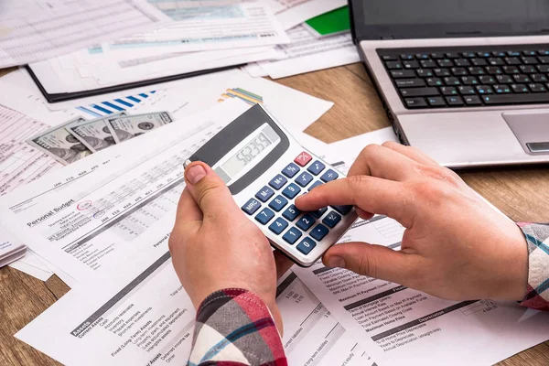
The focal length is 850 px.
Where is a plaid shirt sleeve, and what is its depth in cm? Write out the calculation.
Position in the image: (537, 265)
Edge pixels: (536, 223), (538, 309)
Apparent size = √((538 − 536)² + (309 − 223)²) = 86 px
Actual size ≈ 7.2 cm
Depth = focal length × actual size ÷ apparent size = 850 × 7.2 ÷ 86 = 71.2 cm
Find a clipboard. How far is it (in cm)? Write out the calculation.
Position in the image: (118, 88)
Edge pixels: (41, 91), (242, 64)
Apparent size = √((242 − 41)² + (91 − 64)²) = 203 px
Actual size ≈ 21.6 cm
Depth = focal length × actual size ÷ apparent size = 850 × 21.6 ÷ 203 = 90.4 cm
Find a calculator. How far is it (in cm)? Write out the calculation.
Position in the image: (276, 185)
Edge pixels: (227, 126), (328, 247)
Apparent size = √((328 − 227)² + (247 − 126)²) = 158 px
Actual size ≈ 13.5 cm
Depth = focal length × actual size ÷ apparent size = 850 × 13.5 ÷ 158 = 72.6 cm
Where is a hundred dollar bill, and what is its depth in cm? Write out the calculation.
Position in the image: (61, 144)
Edge pixels: (29, 138), (91, 150)
Apparent size = √((91 − 29)² + (150 − 138)²) = 63 px
Actual size ≈ 6.2 cm
Depth = focal length × actual size ÷ apparent size = 850 × 6.2 ÷ 63 = 83.7 cm
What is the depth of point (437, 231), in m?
0.683
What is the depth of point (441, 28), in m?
0.985
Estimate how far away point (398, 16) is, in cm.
98.6
